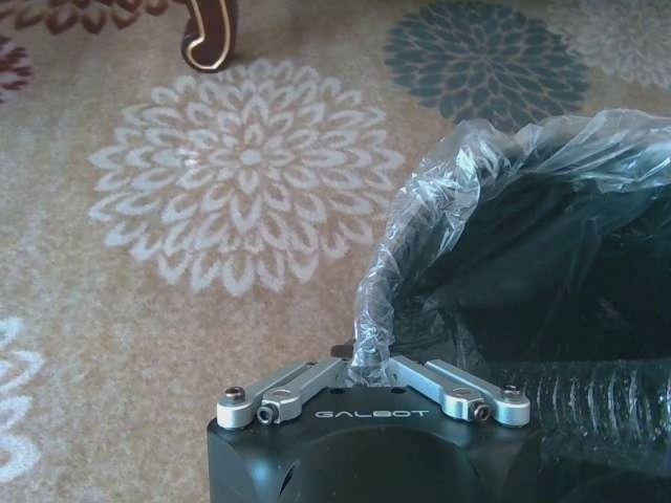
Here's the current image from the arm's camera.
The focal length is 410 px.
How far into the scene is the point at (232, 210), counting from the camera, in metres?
The depth is 0.566 metres.
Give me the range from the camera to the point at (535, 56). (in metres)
Somewhere near 0.768 metres.
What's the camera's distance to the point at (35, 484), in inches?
Around 15.8 inches.
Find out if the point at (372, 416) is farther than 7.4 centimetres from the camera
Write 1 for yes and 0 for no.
1
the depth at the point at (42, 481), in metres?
0.402 metres or so.
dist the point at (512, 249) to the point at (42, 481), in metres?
Around 0.479 metres, point to point.
